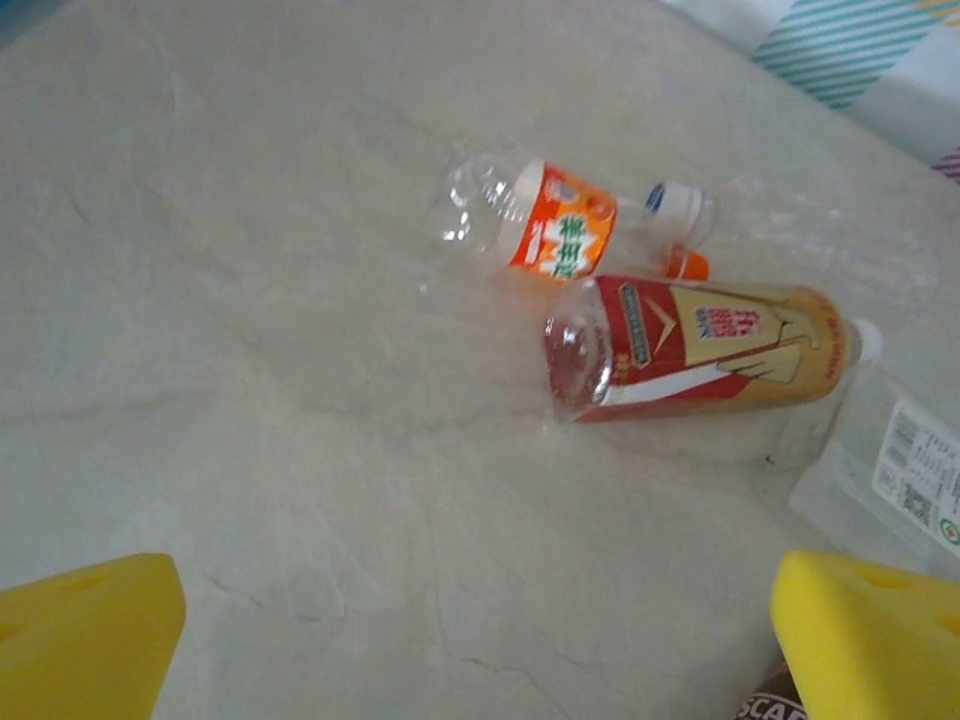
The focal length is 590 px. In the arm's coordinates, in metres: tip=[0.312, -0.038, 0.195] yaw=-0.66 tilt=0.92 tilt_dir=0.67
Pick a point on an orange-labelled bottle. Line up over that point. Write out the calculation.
Orange-labelled bottle: at (548, 233)
Going straight down, the gripper lands at: (353, 613)
Offset right in the image ~ 0.073 m
Offset up in the image ~ 0.167 m
Image right, in the arm's axes = (cos(yaw), sin(yaw)) = (cos(-0.66), sin(-0.66)) = (0.790, -0.613)
Image up, in the arm's axes = (-sin(yaw), cos(yaw)) = (0.613, 0.790)
Move = offset right * image right + offset up * image up = 0.073 * (0.790, -0.613) + 0.167 * (0.613, 0.790) = (0.160, 0.087) m
Goal = tip + move = (0.312, -0.038) + (0.160, 0.087) = (0.472, 0.049) m
Distance to move = sqrt(0.160**2 + 0.087**2) = 0.182 m
Lined up already (within 0.02 m)? 0.182 >= 0.02, so no
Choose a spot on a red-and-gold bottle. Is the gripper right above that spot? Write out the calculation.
Red-and-gold bottle: at (705, 353)
Going straight down, the gripper lands at: (353, 613)
Offset right in the image ~ 0.137 m
Offset up in the image ~ 0.104 m
Image right, in the arm's axes = (cos(yaw), sin(yaw)) = (cos(-0.66), sin(-0.66)) = (0.790, -0.613)
Image up, in the arm's axes = (-sin(yaw), cos(yaw)) = (0.613, 0.790)
Move = offset right * image right + offset up * image up = 0.137 * (0.790, -0.613) + 0.104 * (0.613, 0.790) = (0.172, -0.002) m
Goal = tip + move = (0.312, -0.038) + (0.172, -0.002) = (0.484, -0.040) m
Distance to move = sqrt(0.172**2 + (-0.002)**2) = 0.172 m
Lined up (within 0.02 m)? 0.172 >= 0.02, so no
